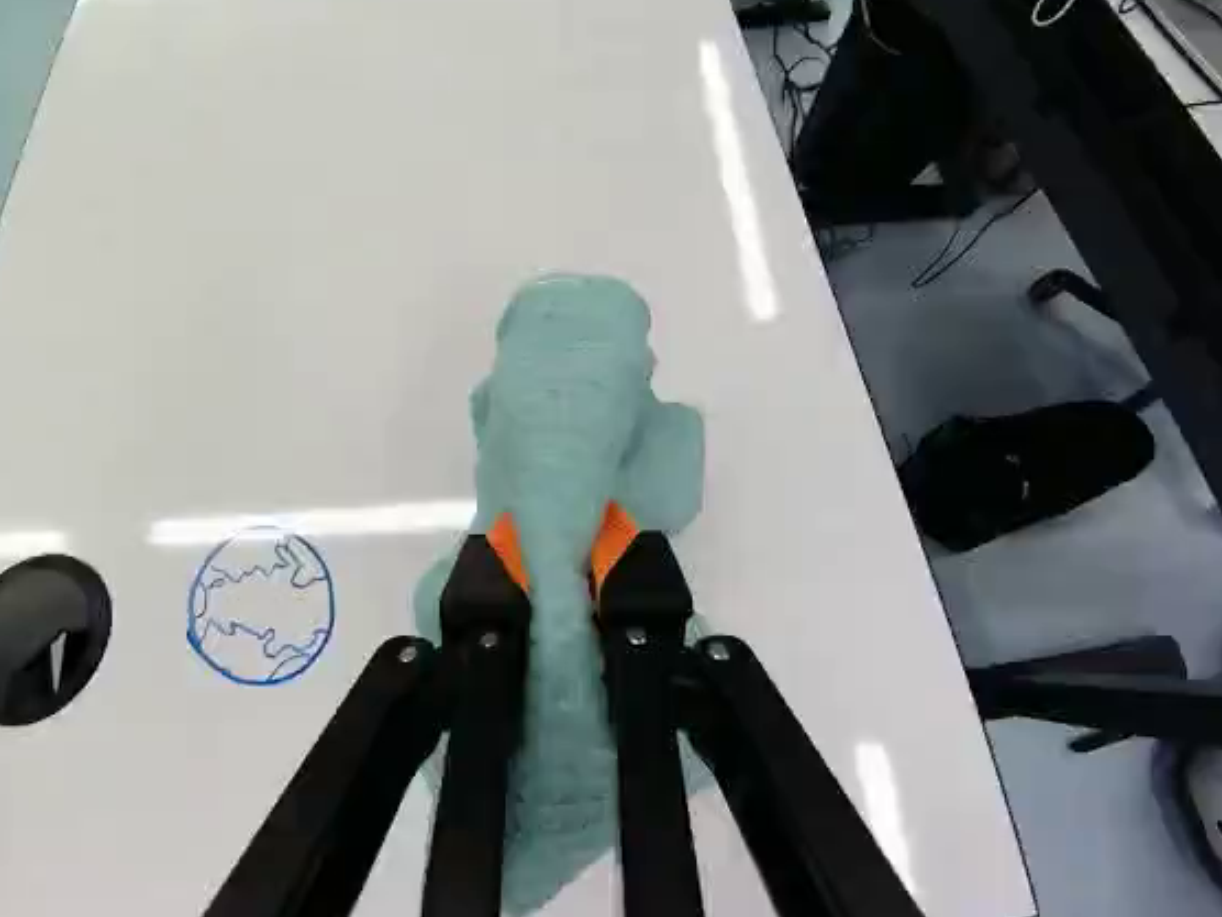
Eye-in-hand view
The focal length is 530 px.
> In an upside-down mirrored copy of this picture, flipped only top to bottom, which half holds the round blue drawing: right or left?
Left.
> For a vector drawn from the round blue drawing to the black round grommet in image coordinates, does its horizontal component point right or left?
Left.
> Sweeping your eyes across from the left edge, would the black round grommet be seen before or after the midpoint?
Before.
